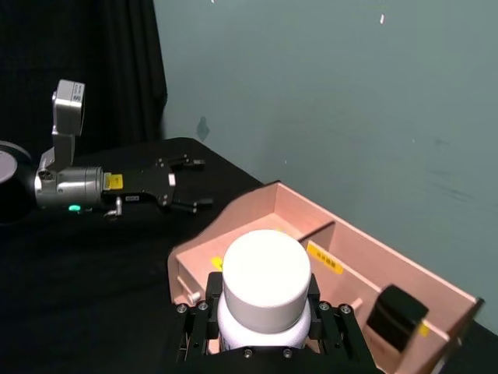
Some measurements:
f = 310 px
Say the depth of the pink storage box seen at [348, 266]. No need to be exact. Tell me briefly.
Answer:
Somewhere near 392 mm.
